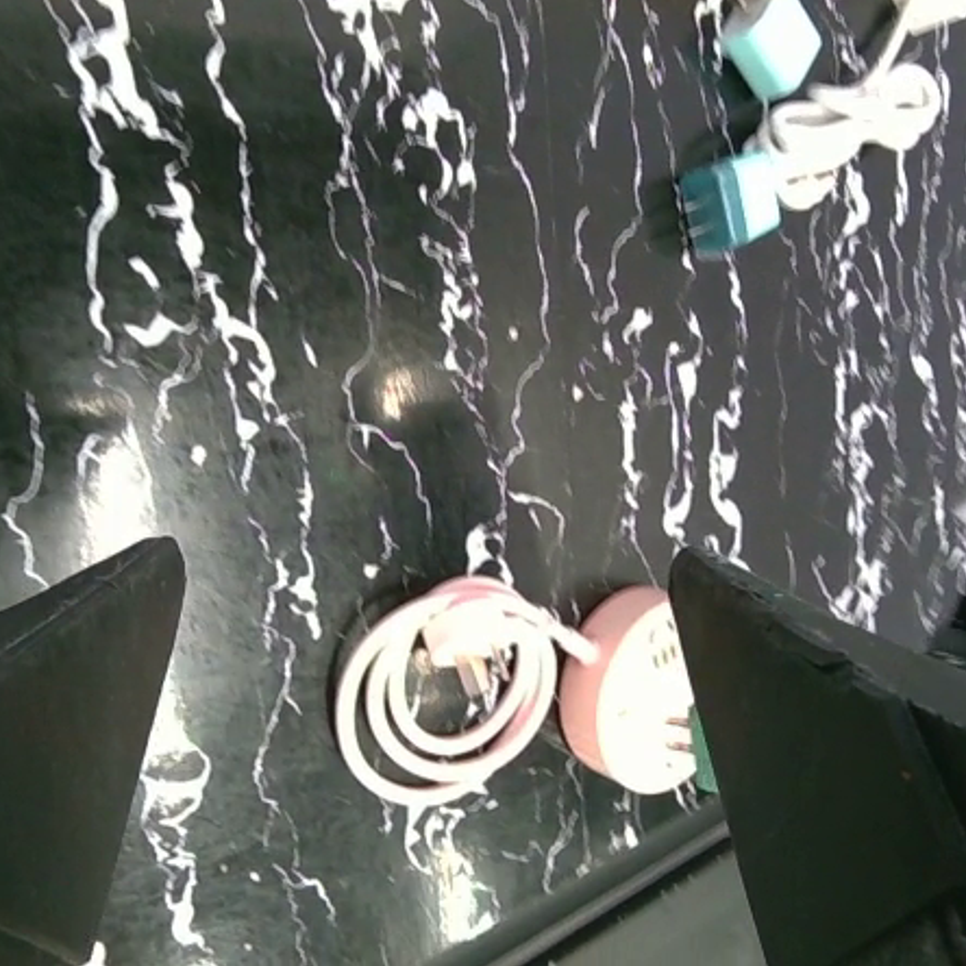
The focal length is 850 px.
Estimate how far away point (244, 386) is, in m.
0.32
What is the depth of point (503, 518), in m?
0.40
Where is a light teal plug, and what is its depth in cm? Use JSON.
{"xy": [771, 38], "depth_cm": 43.2}
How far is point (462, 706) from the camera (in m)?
0.40
